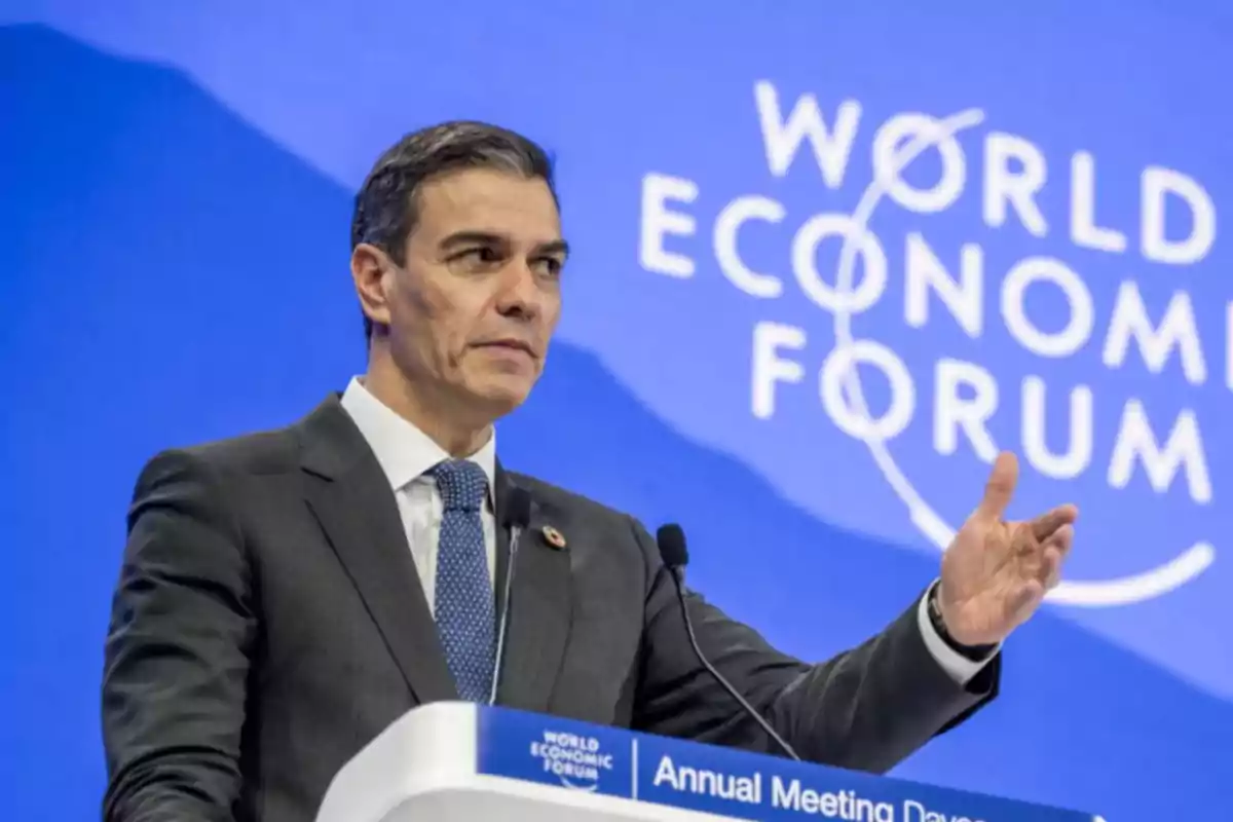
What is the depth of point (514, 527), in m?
5.176
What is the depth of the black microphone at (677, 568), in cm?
485.5
